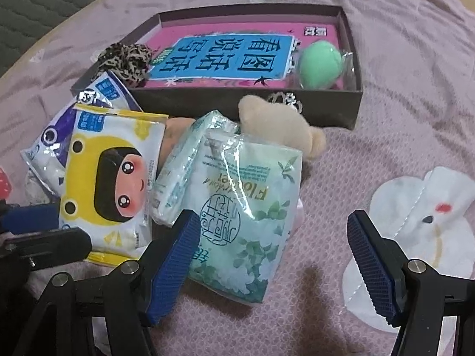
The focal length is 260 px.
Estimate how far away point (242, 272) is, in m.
0.106
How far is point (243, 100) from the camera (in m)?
0.164
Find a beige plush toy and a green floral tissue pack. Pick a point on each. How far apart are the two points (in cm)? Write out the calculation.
Beige plush toy: at (276, 123), depth ≈ 15.6 cm
Green floral tissue pack: at (243, 184), depth ≈ 11.6 cm
Offset in the image plane ≈ 3.4 cm
Depth offset = 15.6 − 11.6 = 4.0 cm
Total distance = √(offset in the image plane² + depth offset²) = √(3.4² + 4.0²) = 5.2 cm
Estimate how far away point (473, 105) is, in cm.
22.8
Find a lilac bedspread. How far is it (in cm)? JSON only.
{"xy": [463, 159], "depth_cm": 18.2}
